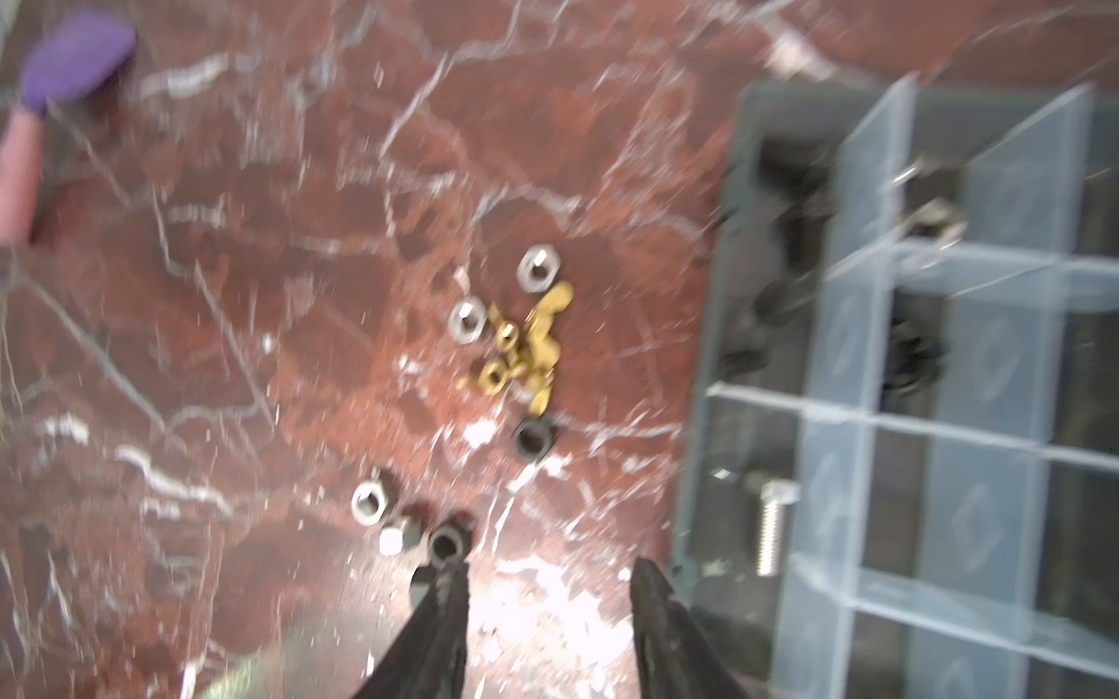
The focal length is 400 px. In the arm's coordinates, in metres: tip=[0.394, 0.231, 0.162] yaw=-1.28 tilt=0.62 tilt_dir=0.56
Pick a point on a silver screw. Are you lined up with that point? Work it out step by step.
Silver screw: at (778, 491)
Going straight down, the gripper lands at: (588, 472)
Gap right in the picture ~ 0.098 m
Gap up in the picture ~ -0.002 m
Picture right, in the arm's axes = (cos(yaw), sin(yaw)) = (cos(-1.28), sin(-1.28)) = (0.287, -0.958)
Picture up, in the arm's axes = (-sin(yaw), cos(yaw)) = (0.958, 0.287)
Move = gap right * picture right + gap up * picture up = 0.098 * (0.287, -0.958) + (-0.002) * (0.958, 0.287) = (0.026, -0.094) m
Goal = tip + move = (0.394, 0.231) + (0.026, -0.094) = (0.420, 0.137) m
Distance to move = sqrt(0.026**2 + (-0.094)**2) = 0.098 m
Lined up (within 0.02 m)? 0.098 >= 0.02, so no
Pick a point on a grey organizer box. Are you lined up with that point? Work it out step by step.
Grey organizer box: at (992, 295)
Going straight down, the gripper lands at: (588, 472)
Gap right in the picture ~ 0.195 m
Gap up in the picture ~ 0.087 m
Picture right, in the arm's axes = (cos(yaw), sin(yaw)) = (cos(-1.28), sin(-1.28)) = (0.287, -0.958)
Picture up, in the arm's axes = (-sin(yaw), cos(yaw)) = (0.958, 0.287)
Move = gap right * picture right + gap up * picture up = 0.195 * (0.287, -0.958) + 0.087 * (0.958, 0.287) = (0.139, -0.162) m
Goal = tip + move = (0.394, 0.231) + (0.139, -0.162) = (0.533, 0.069) m
Distance to move = sqrt(0.139**2 + (-0.162)**2) = 0.213 m
Lined up (within 0.02 m)? 0.213 >= 0.02, so no
